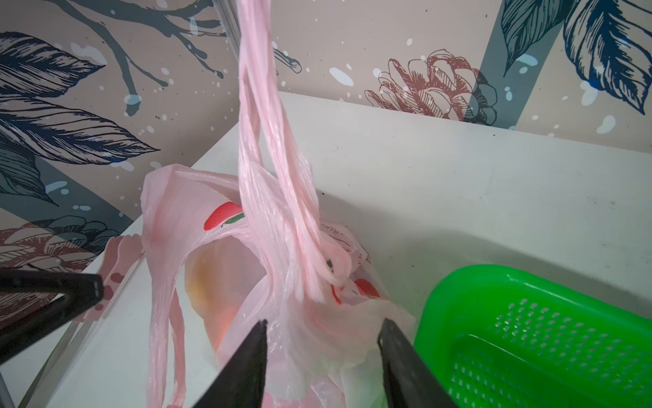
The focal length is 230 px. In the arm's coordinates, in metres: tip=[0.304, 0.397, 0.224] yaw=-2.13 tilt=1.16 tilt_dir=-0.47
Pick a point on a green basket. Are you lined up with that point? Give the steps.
Green basket: pixel (517, 342)
Going straight down, the gripper lands at: (358, 374)
Error right in the image ~ 0.163 m
Error up in the image ~ 0.021 m
Image right, in the arm's axes = (cos(yaw), sin(yaw)) = (cos(-2.13), sin(-2.13)) = (-0.531, -0.848)
Image up, in the arm's axes = (-sin(yaw), cos(yaw)) = (0.848, -0.531)
Move = error right * image right + error up * image up = 0.163 * (-0.531, -0.848) + 0.021 * (0.848, -0.531) = (-0.069, -0.149) m
New position = tip + move = (0.304, 0.397) + (-0.069, -0.149) = (0.235, 0.248) m
Length of the move = sqrt((-0.069)**2 + (-0.149)**2) = 0.164 m
Lined up (within 0.02 m)? 0.164 >= 0.02, so no
